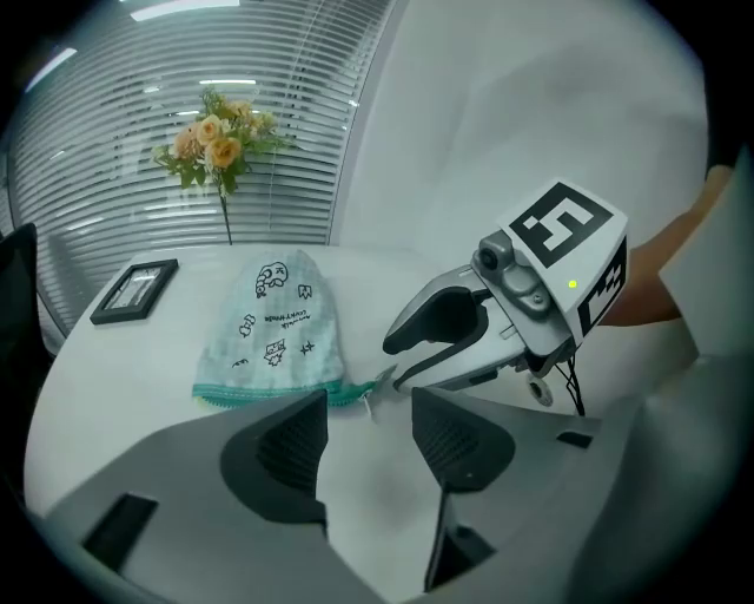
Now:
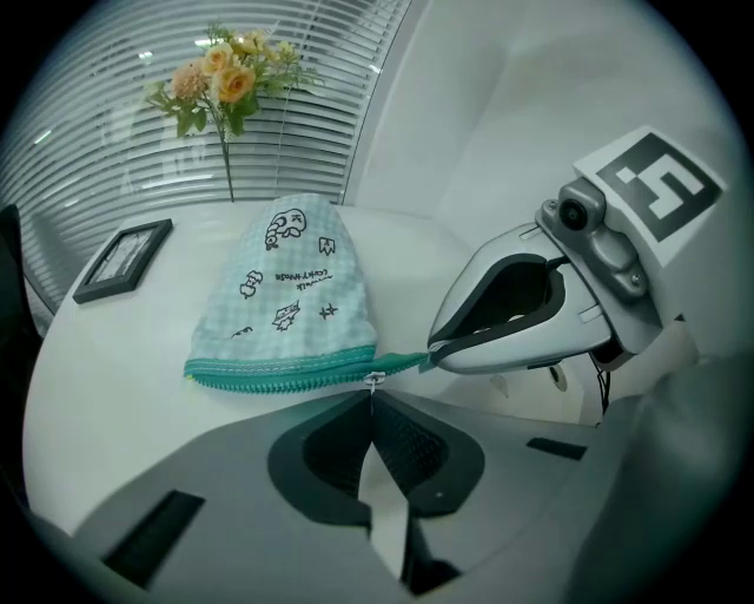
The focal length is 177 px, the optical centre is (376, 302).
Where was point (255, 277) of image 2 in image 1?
[250, 320]
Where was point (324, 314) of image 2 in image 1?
[304, 351]
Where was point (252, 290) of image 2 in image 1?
[248, 331]
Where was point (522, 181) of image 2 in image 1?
[489, 208]
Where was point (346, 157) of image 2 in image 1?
[330, 202]
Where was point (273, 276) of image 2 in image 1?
[263, 319]
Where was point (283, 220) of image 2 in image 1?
[269, 272]
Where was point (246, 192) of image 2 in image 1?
[243, 236]
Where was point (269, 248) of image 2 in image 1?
[259, 296]
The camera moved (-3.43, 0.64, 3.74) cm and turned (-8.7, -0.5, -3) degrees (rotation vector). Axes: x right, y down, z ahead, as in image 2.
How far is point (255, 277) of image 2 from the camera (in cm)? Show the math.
Same point in image 1: (250, 320)
Lens distortion: too large to triangulate
Depth by eye ~ 13.1 cm
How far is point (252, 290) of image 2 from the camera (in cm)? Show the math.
Same point in image 1: (248, 331)
Lens distortion: too large to triangulate
Depth by eye ~ 12.9 cm
